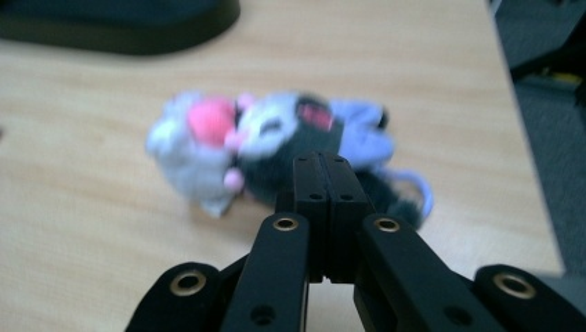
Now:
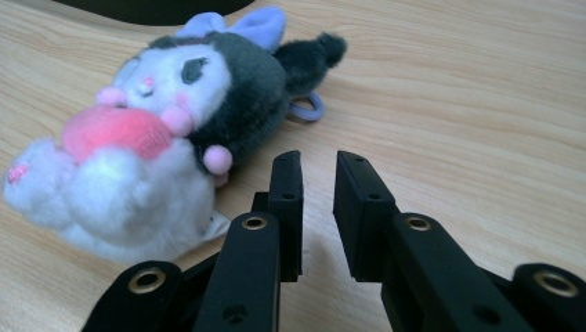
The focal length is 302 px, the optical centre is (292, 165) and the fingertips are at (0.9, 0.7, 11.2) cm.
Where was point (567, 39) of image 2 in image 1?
[465, 25]
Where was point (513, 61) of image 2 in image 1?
[426, 43]
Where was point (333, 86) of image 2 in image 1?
[295, 77]
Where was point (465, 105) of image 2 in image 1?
[390, 76]
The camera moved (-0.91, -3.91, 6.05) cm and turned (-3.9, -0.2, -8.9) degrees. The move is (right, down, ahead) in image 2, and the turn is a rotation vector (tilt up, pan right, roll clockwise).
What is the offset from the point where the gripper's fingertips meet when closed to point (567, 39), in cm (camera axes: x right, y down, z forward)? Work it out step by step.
Match in image 1: (465, 25)
Lens distortion: small
Corrected for the turn = (465, 25) rotated by (3.9, 0.2, 8.9) degrees = (494, 29)
Shift in x = 494 - 567 = -73 px
Pixels from centre = 494 - 292 = 202 px
Depth = (focal length * move right - pixels from centre * move ahead) / shift = (302 * (-0.91) - 202 * 6.05) / (-73) = (-274.82 - 1222.1) / (-73) = -1496.92 / (-73) = 20.5 cm
Right of the camera: about 18.8 cm
Down from the camera: about -8.7 cm
Offset = (right, down, depth) - fingertips = (18.8, -8.7, 20.5) - (0.9, 0.7, 11.2) = (17.9, -9.4, 9.3) cm
Is that point where the fingertips would close? no
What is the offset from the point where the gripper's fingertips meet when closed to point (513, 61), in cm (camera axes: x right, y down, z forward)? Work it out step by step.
Match in image 1: (426, 43)
Lens distortion: small
Corrected for the turn = (426, 43) rotated by (3.9, 0.2, 8.9) degrees = (450, 42)
Shift in x = 450 - 513 = -63 px
Pixels from centre = 450 - 292 = 158 px
Depth = (focal length * move right - pixels from centre * move ahead) / shift = (302 * (-0.91) - 158 * 6.05) / (-63) = (-274.82 - 955.9) / (-63) = -1230.72 / (-63) = 19.5 cm
Right of the camera: about 14.5 cm
Down from the camera: about -6.8 cm
Offset = (right, down, depth) - fingertips = (14.5, -6.8, 19.5) - (0.9, 0.7, 11.2) = (13.6, -7.5, 8.3) cm
Is that point where the fingertips would close? no
